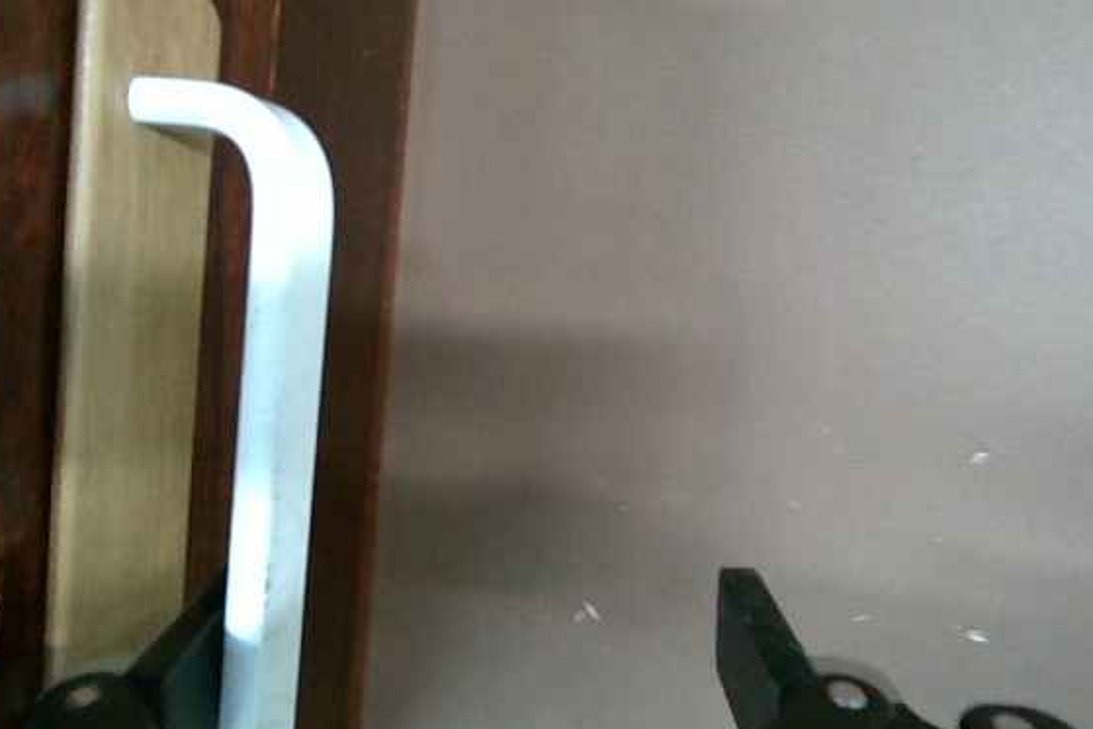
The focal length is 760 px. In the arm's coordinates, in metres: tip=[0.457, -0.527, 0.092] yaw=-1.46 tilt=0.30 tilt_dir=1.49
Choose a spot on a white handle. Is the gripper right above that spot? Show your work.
White handle: at (280, 409)
Where the gripper would land: (598, 493)
Error right in the picture ~ -0.015 m
Error up in the picture ~ 0.050 m
Picture right, in the arm's axes = (cos(yaw), sin(yaw)) = (cos(-1.46), sin(-1.46)) = (0.111, -0.994)
Picture up, in the arm's axes = (-sin(yaw), cos(yaw)) = (0.994, 0.111)
Move = error right * picture right + error up * picture up = -0.015 * (0.111, -0.994) + 0.050 * (0.994, 0.111) = (0.048, 0.020) m
Goal = tip + move = (0.457, -0.527) + (0.048, 0.020) = (0.505, -0.507) m
Distance to move = sqrt(0.048**2 + 0.020**2) = 0.052 m
Lined up (within 0.02 m)? 0.052 >= 0.02, so no
